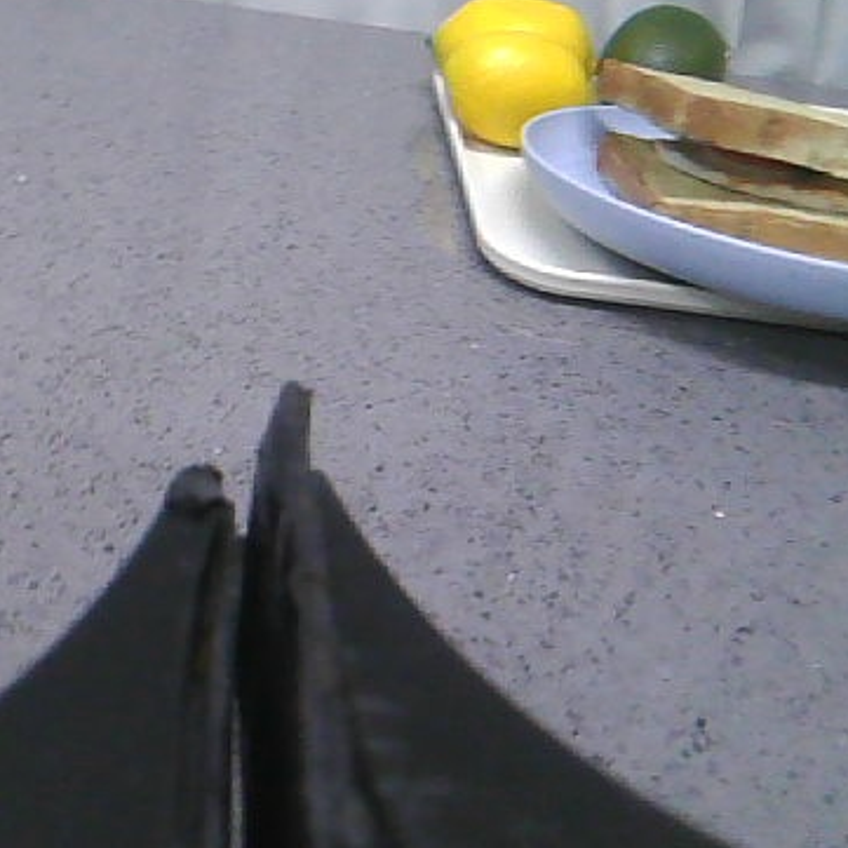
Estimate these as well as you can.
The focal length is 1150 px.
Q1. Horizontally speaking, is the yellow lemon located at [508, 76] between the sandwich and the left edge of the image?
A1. Yes

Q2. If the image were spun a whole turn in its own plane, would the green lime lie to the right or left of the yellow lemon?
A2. Right

